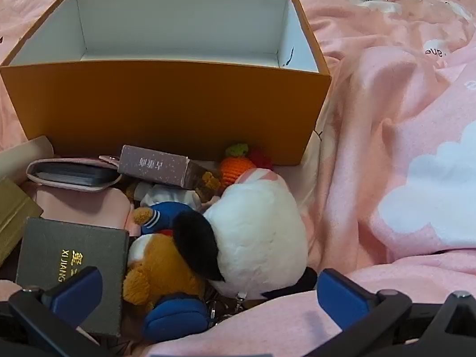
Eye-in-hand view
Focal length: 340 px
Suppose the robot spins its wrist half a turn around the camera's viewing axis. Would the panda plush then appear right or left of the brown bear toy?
left
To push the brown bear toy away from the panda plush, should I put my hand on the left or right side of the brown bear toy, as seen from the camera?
right
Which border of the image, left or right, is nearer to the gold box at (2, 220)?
left
